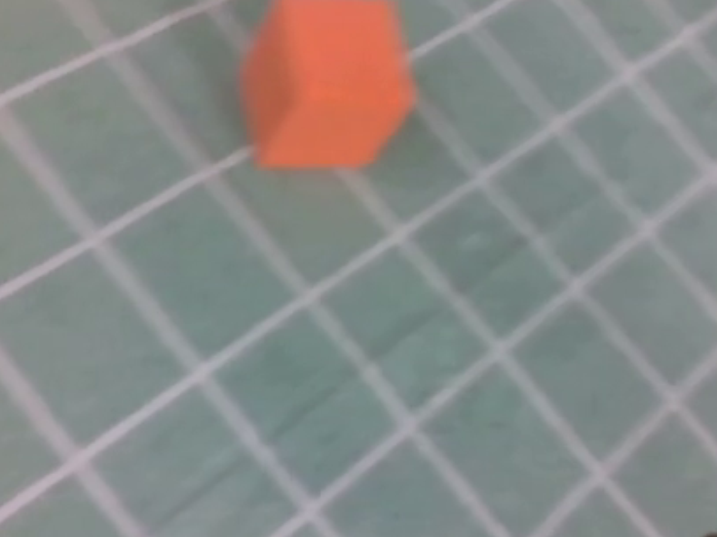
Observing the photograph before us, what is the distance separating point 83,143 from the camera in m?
0.308

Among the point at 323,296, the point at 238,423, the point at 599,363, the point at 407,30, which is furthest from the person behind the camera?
the point at 407,30

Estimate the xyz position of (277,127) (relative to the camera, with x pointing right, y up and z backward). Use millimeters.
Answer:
(-24, 41, -310)

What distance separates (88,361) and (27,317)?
20 millimetres

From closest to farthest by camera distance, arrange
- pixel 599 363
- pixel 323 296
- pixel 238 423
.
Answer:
pixel 238 423
pixel 323 296
pixel 599 363

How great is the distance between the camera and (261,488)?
0.285m

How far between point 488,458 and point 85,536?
0.119m

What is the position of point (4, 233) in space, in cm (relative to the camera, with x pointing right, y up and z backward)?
(-9.6, 0.9, -28.8)

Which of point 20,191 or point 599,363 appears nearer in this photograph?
point 20,191

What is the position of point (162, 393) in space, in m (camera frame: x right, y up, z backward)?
(-0.053, -0.034, -0.286)

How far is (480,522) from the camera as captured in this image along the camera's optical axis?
30.5 centimetres

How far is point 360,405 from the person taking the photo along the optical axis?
30.6cm

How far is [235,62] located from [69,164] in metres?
0.067

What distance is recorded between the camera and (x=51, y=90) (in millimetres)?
311

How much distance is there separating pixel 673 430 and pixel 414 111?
134mm

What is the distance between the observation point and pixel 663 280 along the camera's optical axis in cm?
37.0

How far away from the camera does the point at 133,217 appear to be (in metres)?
0.304

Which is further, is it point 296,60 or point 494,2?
point 494,2

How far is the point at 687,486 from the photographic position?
0.338 m

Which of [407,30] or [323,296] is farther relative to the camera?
[407,30]

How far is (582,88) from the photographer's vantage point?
0.394 meters

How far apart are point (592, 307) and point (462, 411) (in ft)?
0.215

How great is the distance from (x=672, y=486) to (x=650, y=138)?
132 mm
